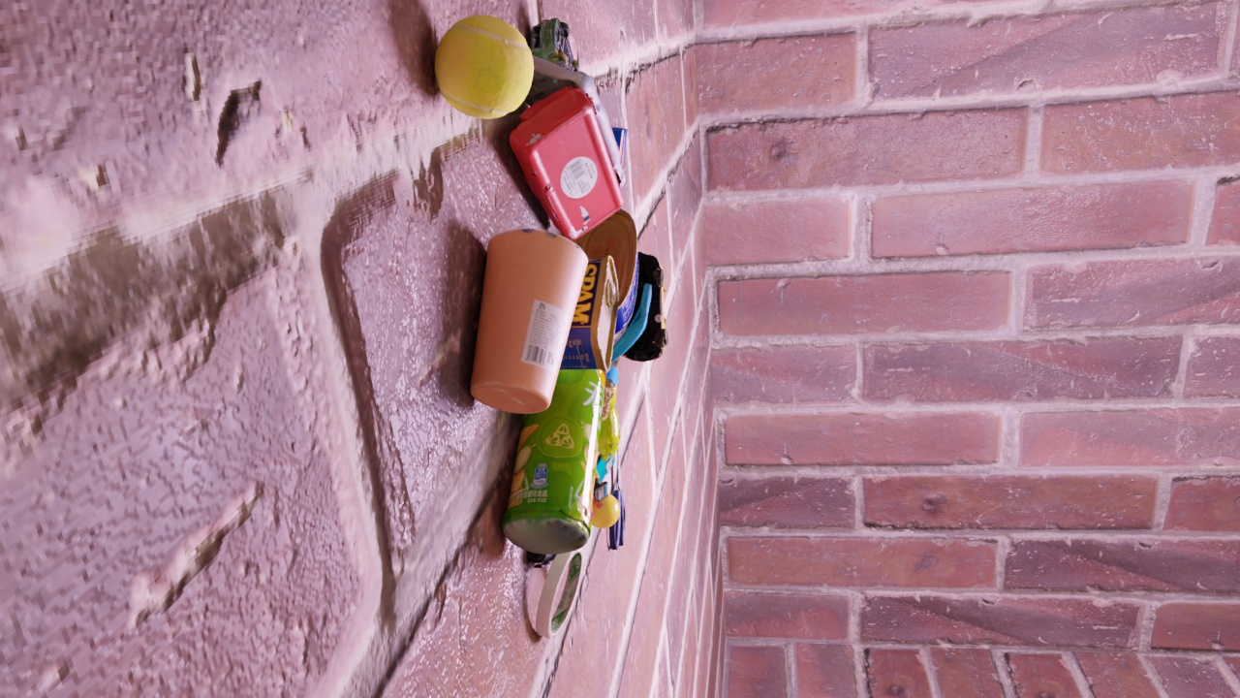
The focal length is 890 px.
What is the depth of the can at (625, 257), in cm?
97.0
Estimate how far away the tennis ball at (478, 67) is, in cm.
58.9
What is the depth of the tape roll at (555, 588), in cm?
81.8
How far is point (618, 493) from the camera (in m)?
1.189
